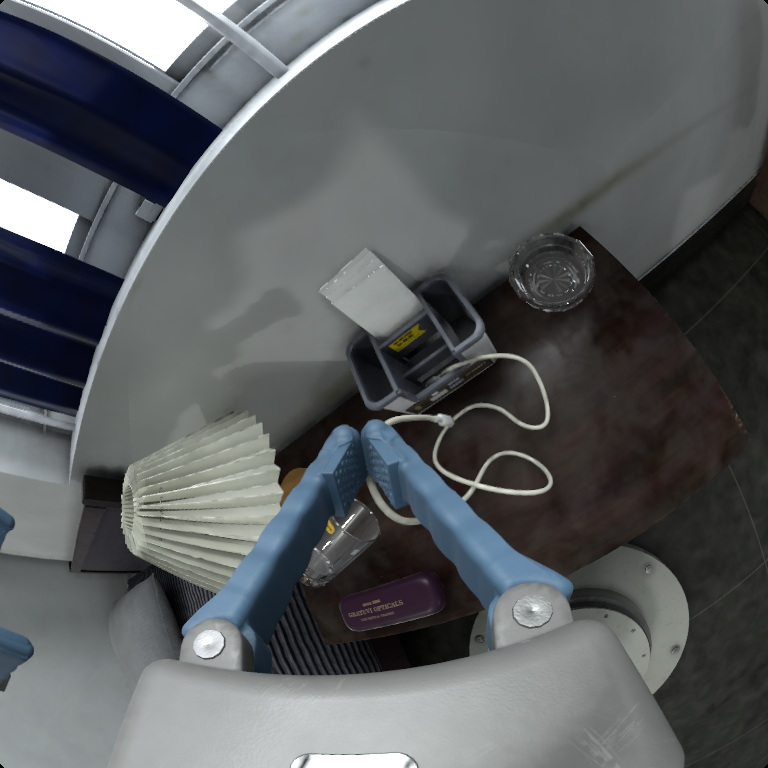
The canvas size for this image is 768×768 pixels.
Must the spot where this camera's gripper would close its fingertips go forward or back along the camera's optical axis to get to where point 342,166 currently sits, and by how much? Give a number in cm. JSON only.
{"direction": "forward", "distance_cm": 2.8}

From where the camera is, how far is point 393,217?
0.840ft

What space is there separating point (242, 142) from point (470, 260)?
10.21 inches

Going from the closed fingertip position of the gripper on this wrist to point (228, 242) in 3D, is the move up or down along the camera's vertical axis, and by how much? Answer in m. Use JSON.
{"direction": "up", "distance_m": 0.144}

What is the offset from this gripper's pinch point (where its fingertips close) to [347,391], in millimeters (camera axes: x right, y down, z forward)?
(-42, -24, 291)

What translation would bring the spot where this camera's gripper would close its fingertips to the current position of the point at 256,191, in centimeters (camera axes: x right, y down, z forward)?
(-8.0, -17.2, 1.8)

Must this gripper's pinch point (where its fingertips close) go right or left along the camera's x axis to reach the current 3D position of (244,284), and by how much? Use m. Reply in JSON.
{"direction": "left", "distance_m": 0.109}

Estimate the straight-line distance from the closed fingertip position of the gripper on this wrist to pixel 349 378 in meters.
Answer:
0.271

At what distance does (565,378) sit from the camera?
0.303m

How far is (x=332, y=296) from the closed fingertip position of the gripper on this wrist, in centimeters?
17.6

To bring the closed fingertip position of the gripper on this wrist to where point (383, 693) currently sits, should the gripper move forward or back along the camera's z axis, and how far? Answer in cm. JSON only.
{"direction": "back", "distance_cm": 13.7}

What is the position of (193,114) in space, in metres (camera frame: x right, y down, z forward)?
(-0.127, -0.179, 0.137)

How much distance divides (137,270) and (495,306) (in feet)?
1.226

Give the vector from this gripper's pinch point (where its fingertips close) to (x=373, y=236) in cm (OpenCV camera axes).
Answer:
(0.1, -16.4, 9.3)

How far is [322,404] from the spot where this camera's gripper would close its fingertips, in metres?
0.304

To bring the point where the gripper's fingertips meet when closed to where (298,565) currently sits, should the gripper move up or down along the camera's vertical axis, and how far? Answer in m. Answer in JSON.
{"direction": "down", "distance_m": 0.030}

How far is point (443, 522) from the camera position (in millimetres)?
97

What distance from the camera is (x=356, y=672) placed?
46.5cm

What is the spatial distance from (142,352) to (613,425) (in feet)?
1.534

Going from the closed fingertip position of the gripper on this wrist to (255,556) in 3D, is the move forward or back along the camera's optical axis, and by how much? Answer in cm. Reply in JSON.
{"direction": "back", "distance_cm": 8.5}
